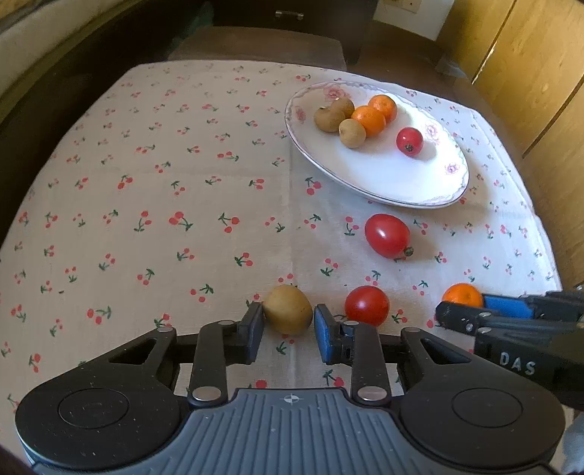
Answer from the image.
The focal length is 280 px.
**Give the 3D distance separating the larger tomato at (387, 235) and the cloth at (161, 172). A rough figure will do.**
roughly 189 mm

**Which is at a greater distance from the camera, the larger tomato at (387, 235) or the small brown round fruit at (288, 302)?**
The larger tomato.

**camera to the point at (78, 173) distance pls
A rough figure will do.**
Roughly 202 mm.

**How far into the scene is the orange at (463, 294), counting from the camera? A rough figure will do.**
That's 173 mm.

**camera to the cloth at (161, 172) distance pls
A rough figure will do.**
I'd estimate 218 mm.

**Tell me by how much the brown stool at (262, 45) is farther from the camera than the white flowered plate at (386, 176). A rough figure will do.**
Close to 135 mm.

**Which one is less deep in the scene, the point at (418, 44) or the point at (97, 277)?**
The point at (97, 277) is in front.

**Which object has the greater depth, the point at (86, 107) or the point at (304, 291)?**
My answer is the point at (86, 107).

